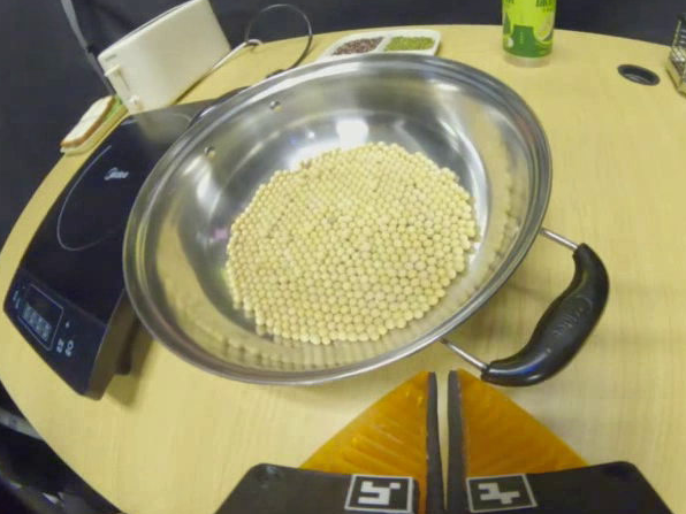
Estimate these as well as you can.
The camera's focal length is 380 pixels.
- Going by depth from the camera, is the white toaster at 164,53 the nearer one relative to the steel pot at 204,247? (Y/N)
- N
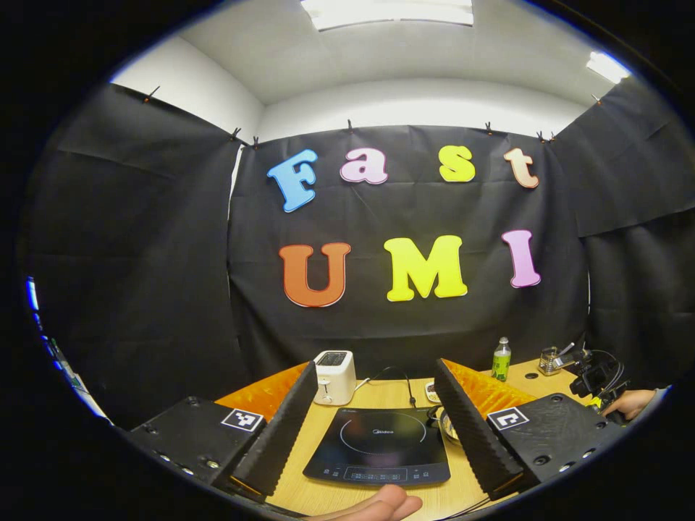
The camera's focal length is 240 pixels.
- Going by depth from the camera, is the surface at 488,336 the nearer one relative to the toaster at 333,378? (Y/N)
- N
